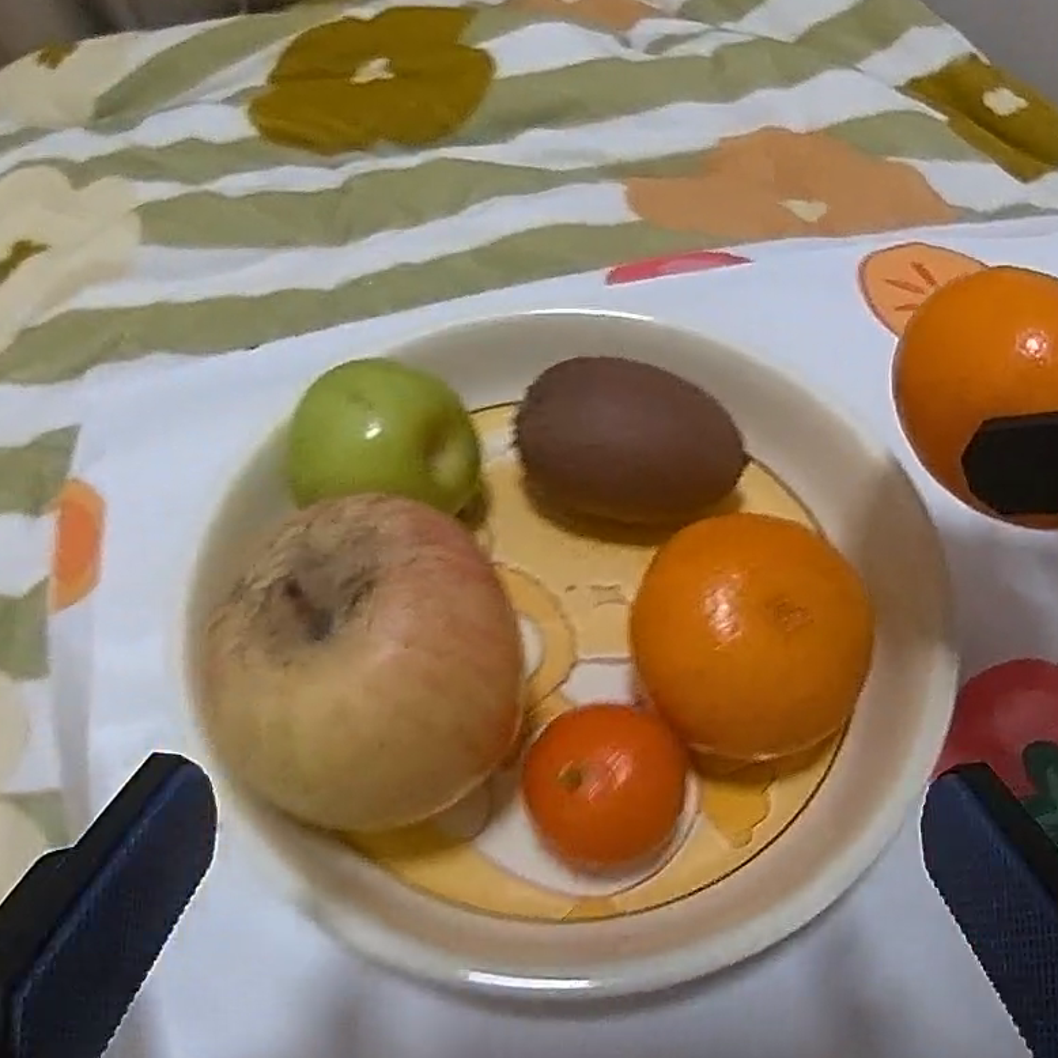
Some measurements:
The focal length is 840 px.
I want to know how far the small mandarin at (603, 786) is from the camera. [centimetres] 16.4 centimetres.
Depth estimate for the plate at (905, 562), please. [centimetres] 20.4 centimetres.
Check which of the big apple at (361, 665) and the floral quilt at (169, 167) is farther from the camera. The floral quilt.
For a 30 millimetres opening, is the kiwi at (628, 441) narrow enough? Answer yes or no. No.
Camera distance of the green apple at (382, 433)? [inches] 8.0 inches.
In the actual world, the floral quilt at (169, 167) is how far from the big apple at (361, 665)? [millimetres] 727 millimetres.
